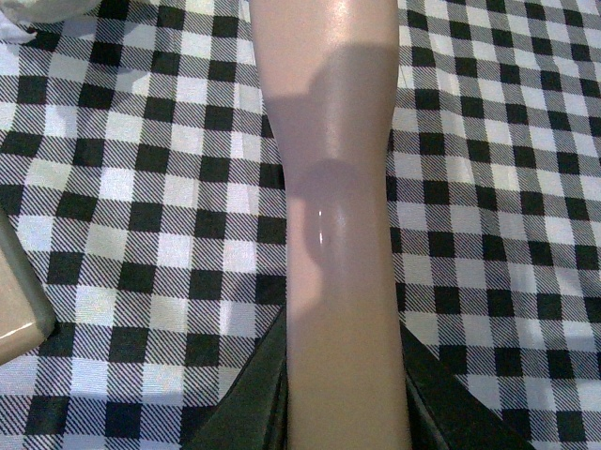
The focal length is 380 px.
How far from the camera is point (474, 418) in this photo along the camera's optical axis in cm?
6.3

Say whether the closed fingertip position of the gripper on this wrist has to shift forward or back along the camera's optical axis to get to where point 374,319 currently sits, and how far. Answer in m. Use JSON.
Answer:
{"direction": "back", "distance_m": 0.026}

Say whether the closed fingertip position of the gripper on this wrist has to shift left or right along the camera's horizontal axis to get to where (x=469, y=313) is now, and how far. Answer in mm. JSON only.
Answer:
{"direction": "right", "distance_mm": 54}

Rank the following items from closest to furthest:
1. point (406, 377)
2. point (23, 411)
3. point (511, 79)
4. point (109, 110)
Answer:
point (406, 377) → point (23, 411) → point (109, 110) → point (511, 79)

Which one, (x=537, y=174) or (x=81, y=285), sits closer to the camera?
(x=81, y=285)

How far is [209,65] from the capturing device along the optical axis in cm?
14.6

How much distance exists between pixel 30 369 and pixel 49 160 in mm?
68

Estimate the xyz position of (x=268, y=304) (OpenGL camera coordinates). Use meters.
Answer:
(-0.011, -0.025, -0.126)

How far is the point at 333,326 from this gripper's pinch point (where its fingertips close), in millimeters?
27

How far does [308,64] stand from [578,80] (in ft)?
0.540

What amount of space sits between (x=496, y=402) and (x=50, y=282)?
0.513 feet

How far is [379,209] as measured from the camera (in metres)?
0.083

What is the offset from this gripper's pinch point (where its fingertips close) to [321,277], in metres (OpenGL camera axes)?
(-0.004, 0.012, 0.023)

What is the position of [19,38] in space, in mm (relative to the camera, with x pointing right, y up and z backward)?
(-100, 68, -132)

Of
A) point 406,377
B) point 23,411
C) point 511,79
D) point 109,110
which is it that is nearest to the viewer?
point 406,377

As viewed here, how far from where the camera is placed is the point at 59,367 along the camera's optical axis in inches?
4.49

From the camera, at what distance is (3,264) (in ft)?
0.370

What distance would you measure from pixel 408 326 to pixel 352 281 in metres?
0.068

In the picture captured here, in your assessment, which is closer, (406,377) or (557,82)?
(406,377)

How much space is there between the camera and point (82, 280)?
0.120 meters

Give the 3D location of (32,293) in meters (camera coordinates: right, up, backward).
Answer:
(-0.083, -0.020, -0.114)

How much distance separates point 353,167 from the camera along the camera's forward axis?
8.3 centimetres

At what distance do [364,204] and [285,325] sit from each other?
3.3cm

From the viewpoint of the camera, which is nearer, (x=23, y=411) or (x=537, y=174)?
(x=23, y=411)

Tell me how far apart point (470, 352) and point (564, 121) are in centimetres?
11.7

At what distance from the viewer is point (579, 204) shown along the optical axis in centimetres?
15.9

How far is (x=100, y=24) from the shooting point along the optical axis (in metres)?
0.143
